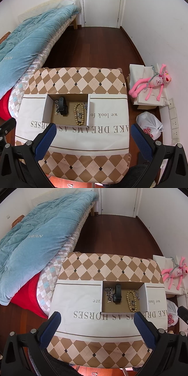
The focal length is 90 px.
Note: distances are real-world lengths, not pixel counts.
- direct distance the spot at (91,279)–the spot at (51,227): 0.39 m
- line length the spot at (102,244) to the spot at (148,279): 0.93 m
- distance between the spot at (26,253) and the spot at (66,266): 0.23 m
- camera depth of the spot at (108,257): 0.47 m
